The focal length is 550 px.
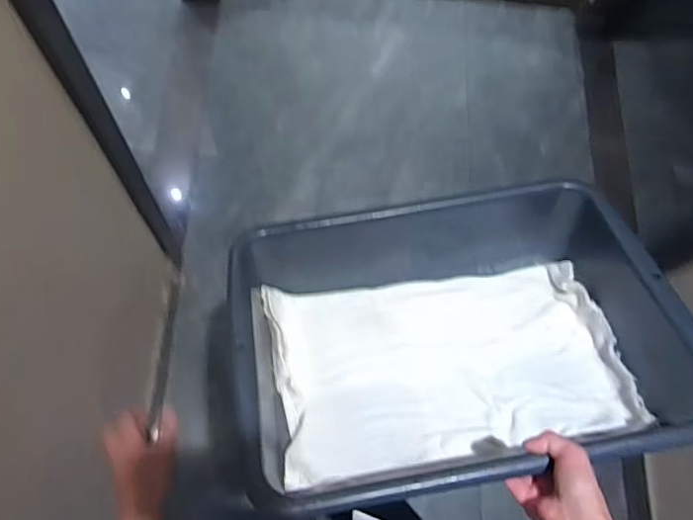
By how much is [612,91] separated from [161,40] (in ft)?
4.734

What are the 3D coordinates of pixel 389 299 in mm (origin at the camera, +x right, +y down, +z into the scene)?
(63, 58, 827)

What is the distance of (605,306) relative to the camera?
29.63 inches

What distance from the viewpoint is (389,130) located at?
164.5cm

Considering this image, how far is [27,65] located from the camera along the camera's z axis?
624mm

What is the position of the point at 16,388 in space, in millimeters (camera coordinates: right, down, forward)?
(-412, 160, 677)

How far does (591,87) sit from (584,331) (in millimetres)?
1342

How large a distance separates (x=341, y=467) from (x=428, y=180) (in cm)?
112.6

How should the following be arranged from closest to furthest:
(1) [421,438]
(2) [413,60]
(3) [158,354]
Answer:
1. (1) [421,438]
2. (3) [158,354]
3. (2) [413,60]

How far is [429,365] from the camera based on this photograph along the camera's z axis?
75.9 centimetres

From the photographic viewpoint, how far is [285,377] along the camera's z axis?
0.721 meters

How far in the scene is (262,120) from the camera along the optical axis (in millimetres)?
1622

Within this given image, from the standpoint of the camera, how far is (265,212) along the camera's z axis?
1.556 metres

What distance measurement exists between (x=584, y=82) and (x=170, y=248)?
1431mm

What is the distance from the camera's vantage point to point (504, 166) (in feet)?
5.577

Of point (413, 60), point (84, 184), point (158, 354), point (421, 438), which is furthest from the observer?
point (413, 60)

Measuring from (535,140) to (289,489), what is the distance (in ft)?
4.661

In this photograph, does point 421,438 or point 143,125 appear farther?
point 143,125

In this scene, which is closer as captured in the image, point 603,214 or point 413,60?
point 603,214

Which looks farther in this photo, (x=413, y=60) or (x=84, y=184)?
(x=413, y=60)

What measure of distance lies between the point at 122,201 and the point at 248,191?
618mm

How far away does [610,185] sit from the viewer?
1.751 meters

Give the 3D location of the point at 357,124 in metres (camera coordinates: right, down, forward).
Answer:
(0.031, -0.401, 1.634)
